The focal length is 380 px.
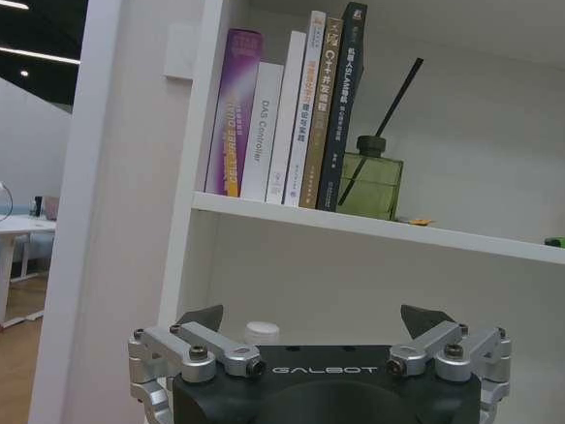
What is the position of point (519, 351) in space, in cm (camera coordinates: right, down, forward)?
(42.5, 25.1, 66.0)

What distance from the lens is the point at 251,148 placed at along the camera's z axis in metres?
0.464

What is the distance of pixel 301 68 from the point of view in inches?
18.20

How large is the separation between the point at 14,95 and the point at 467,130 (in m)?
4.903

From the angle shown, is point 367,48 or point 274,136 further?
point 367,48

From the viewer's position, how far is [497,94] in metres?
0.660

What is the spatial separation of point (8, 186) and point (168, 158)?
438.4 cm

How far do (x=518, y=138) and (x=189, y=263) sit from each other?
598 millimetres

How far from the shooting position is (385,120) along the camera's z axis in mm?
543

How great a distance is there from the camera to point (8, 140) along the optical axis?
13.544 ft

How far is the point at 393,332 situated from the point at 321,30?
1.618 ft

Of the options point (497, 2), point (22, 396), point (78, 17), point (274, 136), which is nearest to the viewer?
point (274, 136)

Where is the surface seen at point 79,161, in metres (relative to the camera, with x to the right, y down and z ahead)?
(-0.330, -0.083, 0.631)

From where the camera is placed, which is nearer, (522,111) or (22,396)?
(522,111)

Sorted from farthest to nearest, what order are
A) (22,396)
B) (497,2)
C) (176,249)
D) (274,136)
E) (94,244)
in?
1. (22,396)
2. (94,244)
3. (497,2)
4. (274,136)
5. (176,249)

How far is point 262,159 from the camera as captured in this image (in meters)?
0.464

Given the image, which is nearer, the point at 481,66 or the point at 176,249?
the point at 176,249

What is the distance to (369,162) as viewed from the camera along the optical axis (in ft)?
1.722

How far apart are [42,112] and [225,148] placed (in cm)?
517.2

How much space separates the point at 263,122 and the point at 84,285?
0.422 meters

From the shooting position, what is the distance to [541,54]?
0.630 m

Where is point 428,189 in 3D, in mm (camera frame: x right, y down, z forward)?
(253, -39, 656)

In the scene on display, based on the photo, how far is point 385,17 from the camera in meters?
0.603
